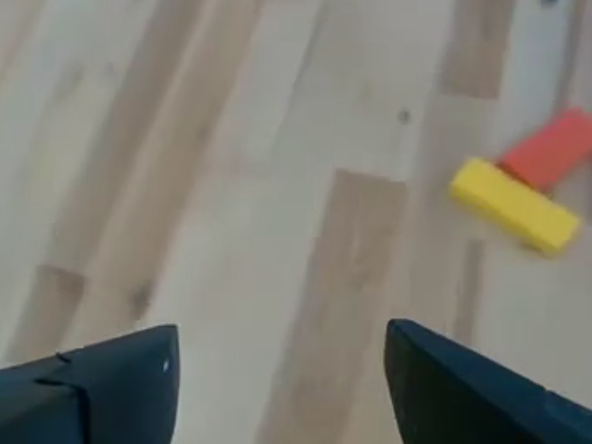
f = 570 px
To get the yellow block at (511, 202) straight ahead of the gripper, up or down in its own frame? Down.
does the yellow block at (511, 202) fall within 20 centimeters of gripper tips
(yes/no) No.
